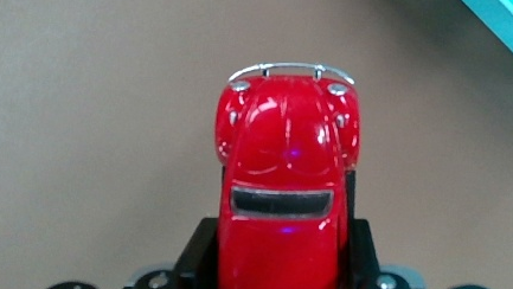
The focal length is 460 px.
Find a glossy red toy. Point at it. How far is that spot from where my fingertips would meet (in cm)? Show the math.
Where the fingertips would meet: at (286, 244), depth: about 16.4 cm
Glossy red toy: at (282, 206), depth: about 12.6 cm
Ahead = object depth - fingertip depth = 12.6 - 16.4 = -3.8 cm
Right of the fingertips: about 0.1 cm
Down from the fingertips: about -2.4 cm
Distance = sqrt(ahead^2 + right^2 + down^2) = sqrt((-3.8)^2 + 0.1^2 + (-2.4)^2) = 4.5 cm
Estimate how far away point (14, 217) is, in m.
0.367
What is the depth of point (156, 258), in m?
0.398
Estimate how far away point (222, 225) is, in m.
0.129
